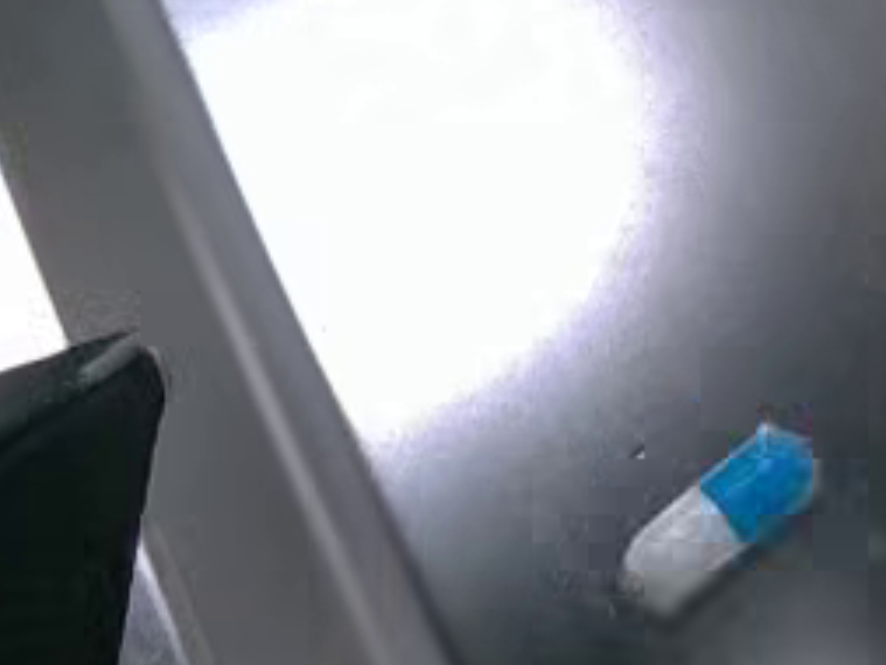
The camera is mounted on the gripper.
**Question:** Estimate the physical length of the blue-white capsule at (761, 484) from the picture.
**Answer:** 2.5 cm

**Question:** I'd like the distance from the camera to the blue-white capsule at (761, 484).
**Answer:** 14.5 cm

